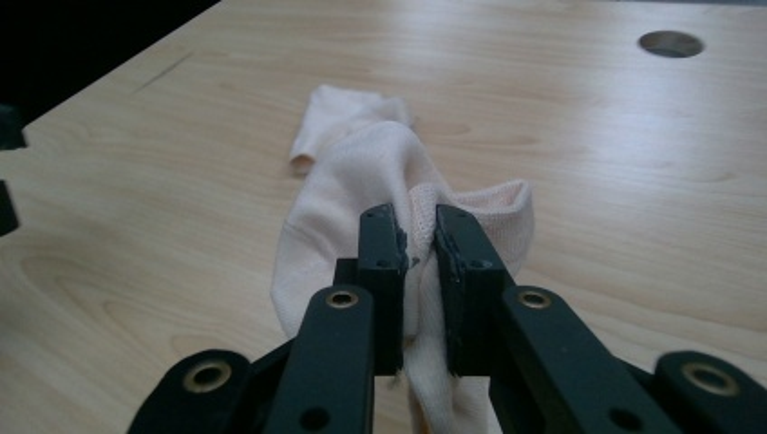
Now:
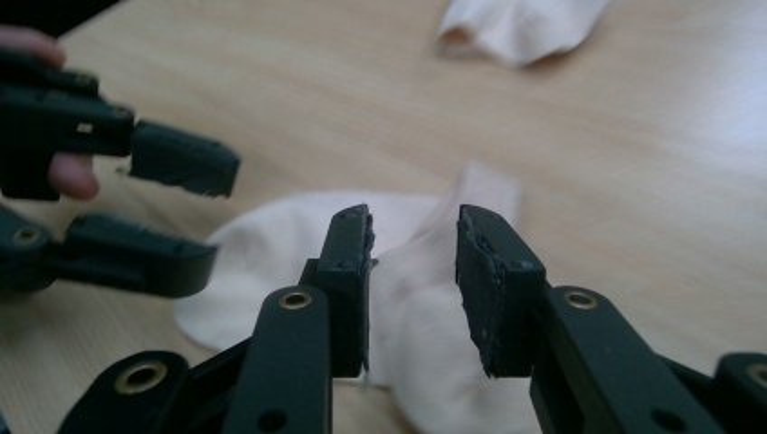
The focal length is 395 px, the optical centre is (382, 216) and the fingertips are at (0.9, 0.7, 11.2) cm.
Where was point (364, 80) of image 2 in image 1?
[234, 199]
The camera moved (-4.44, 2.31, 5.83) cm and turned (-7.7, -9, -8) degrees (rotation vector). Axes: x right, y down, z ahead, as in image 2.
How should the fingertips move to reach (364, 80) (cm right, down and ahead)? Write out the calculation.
Match in image 1: (234, 199)
Lens distortion: small
With the camera's turn undone = (234, 199) rotated by (7.7, 9, 8) degrees = (307, 131)
Disparity in x = 307 - 364 = -57 px
Pixels from centre = 307 - 382 = -75 px
Depth = (focal length * move right - pixels from centre * move ahead) / disparity = (395 * (-4.44) - (-75) * 5.83) / (-57) = (-1753.8 - (-437.25)) / (-57) = -1316.55 / (-57) = 23.1 cm
Right of the camera = (x - centre x) * depth / focal length = (364 - 382) * 23.1 / 395 = -1.1 cm
Down from the camera = (y - centre y) * depth / focal length = (80 - 216) * 23.1 / 395 = -8.0 cm
Offset = (right, down, depth) - fingertips = (-1.1, -8.0, 23.1) - (0.9, 0.7, 11.2) = (-2.0, -8.7, 11.9) cm
Between the fingers? no
